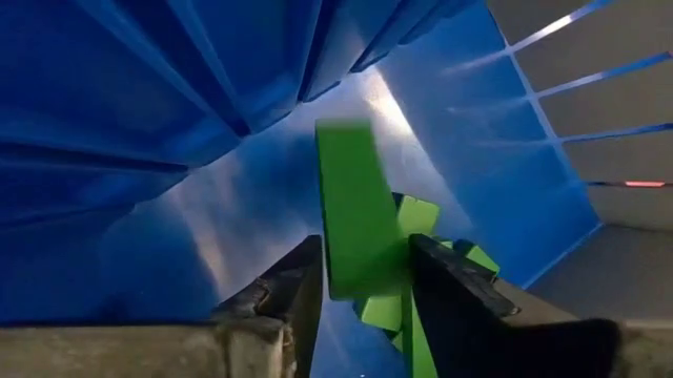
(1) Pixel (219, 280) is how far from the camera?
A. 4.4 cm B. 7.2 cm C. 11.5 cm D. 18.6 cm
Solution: D.
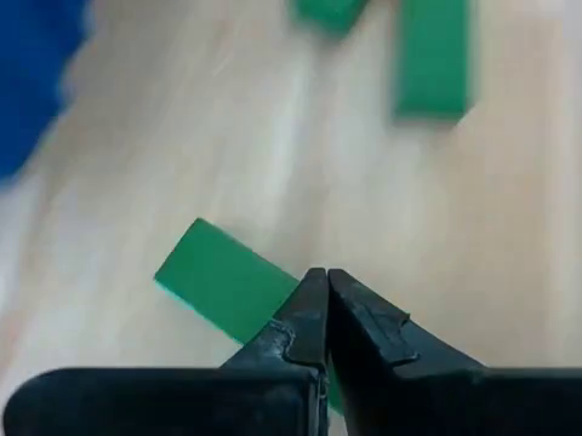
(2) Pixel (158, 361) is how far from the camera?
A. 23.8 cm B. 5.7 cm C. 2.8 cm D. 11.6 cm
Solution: D.
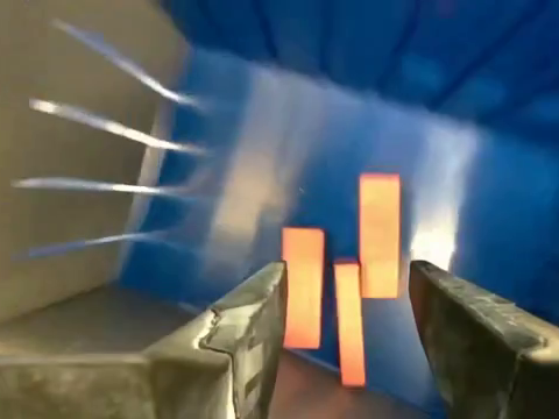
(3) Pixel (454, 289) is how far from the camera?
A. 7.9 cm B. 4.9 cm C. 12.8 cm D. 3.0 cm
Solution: A.
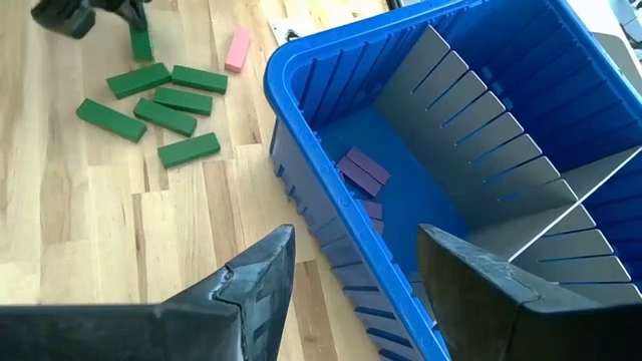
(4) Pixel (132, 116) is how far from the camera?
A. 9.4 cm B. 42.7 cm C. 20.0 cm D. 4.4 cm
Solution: B.
